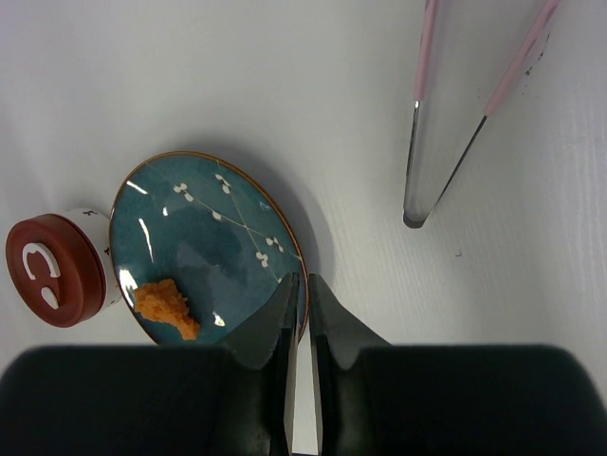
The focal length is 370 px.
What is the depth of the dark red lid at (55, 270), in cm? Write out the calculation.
Actual size ≈ 10.7 cm
Endpoints: (30, 220), (80, 320)
Size in pixels = √((80 − 30)² + (320 − 220)²) = 112 px
Distance from the camera = focal length × actual size / size in pixels = 370 × 10.7 / 112 = 35.3 cm
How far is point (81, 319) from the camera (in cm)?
36.7
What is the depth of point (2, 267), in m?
0.513
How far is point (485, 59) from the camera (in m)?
0.223
